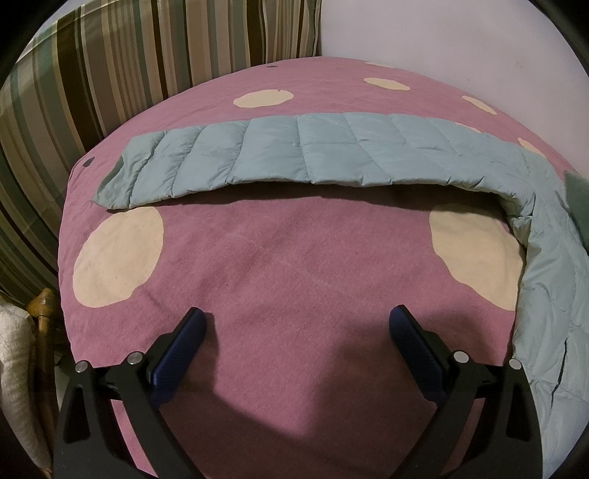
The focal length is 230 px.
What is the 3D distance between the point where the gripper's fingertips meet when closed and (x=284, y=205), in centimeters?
6.7

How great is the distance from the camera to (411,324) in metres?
0.08

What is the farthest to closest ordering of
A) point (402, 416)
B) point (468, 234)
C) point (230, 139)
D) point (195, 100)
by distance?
point (195, 100) → point (230, 139) → point (468, 234) → point (402, 416)

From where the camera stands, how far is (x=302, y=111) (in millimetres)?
261

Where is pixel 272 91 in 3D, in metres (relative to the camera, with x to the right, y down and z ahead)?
(-0.045, -0.278, 0.331)

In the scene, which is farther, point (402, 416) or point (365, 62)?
point (365, 62)

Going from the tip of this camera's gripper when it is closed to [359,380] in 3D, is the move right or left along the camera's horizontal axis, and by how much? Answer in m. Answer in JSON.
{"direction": "right", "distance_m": 0.027}

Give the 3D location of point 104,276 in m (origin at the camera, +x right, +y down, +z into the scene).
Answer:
(-0.139, 0.020, 0.117)

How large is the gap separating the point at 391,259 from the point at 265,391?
3.80 inches

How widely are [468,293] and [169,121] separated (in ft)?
1.45

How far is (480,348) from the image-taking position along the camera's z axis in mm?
86

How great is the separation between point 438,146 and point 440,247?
11.7cm

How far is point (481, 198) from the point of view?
15.3 centimetres

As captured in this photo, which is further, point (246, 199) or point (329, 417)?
point (246, 199)

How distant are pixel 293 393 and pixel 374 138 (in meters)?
0.20

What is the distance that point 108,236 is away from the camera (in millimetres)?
140

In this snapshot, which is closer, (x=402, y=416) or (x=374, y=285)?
(x=402, y=416)

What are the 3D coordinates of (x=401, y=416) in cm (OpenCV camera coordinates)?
(4.6, 7.5, 7.3)

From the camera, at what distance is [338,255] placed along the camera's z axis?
126mm

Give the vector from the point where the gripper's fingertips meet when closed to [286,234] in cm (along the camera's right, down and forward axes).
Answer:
(-0.7, -4.3, 0.6)

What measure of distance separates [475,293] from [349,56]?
0.92 metres

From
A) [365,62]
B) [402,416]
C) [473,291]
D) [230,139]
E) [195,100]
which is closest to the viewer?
[402,416]

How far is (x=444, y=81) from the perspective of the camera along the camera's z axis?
466 millimetres

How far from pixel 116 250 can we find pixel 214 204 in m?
0.09

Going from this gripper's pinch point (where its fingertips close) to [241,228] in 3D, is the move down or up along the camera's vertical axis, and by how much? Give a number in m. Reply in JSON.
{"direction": "up", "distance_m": 0.047}

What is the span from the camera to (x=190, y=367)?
89mm

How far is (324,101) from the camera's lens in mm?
283
